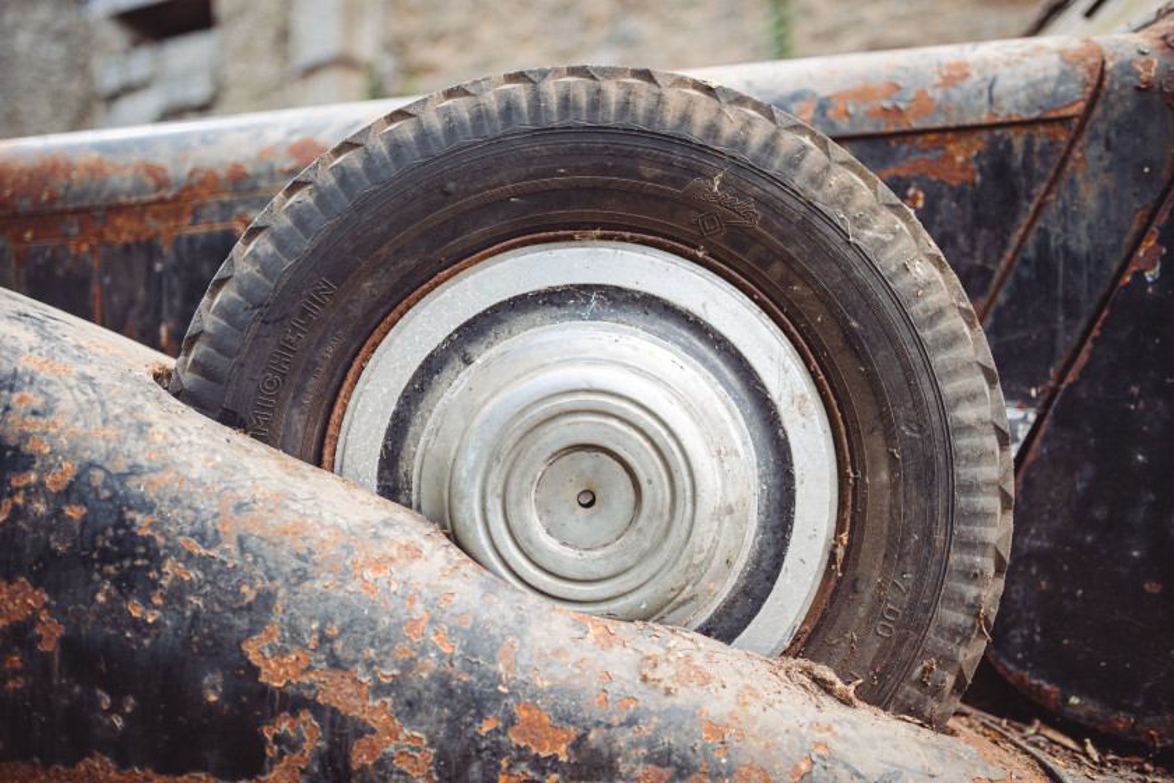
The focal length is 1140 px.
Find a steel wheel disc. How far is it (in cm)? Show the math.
Location: (607, 439)
Edge pixels: (380, 343), (833, 532)
Size in pixels = √((833 − 380)² + (532 − 343)²) = 491 px
Physical size ≈ 42.9 cm
Distance from the camera = focal length × physical size ÷ size in pixels = 1140 × 42.9 ÷ 491 = 99.6 cm
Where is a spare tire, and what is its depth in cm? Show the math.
Location: (640, 368)
Edge pixels: (263, 214), (1004, 522)
Size in pixels = √((1004 − 263)² + (522 − 214)²) = 802 px
Physical size ≈ 69.3 cm
Distance from the camera = focal length × physical size ÷ size in pixels = 1140 × 69.3 ÷ 802 = 98.5 cm
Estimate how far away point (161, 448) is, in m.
0.897
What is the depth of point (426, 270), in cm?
101.8
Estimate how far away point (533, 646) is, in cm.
86.4
